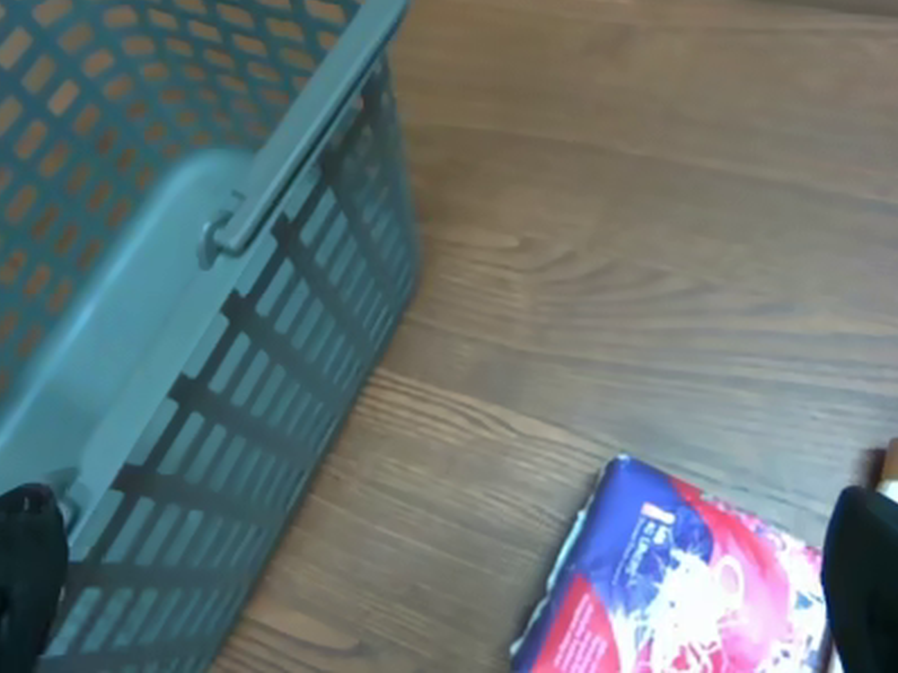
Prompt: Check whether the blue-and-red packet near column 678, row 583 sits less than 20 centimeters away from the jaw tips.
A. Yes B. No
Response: B. No

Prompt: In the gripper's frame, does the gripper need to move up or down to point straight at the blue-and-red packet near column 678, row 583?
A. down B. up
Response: A. down

